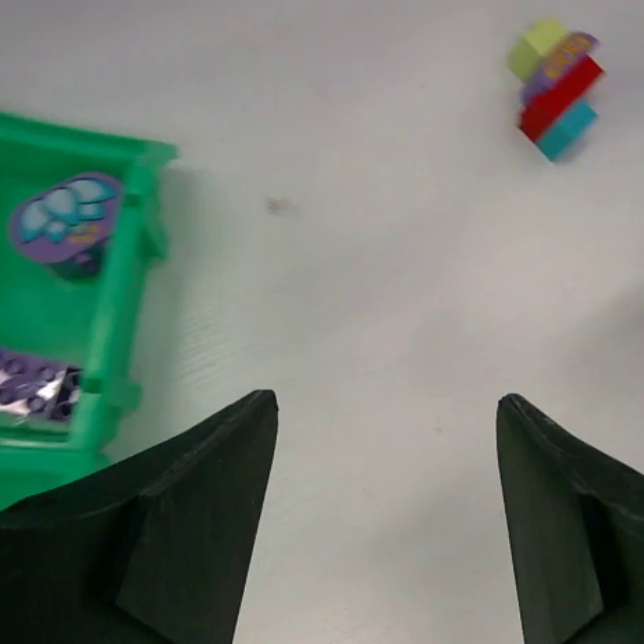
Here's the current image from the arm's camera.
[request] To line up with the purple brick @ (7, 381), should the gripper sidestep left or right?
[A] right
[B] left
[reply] [B]
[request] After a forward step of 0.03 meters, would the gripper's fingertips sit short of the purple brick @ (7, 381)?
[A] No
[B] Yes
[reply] [B]
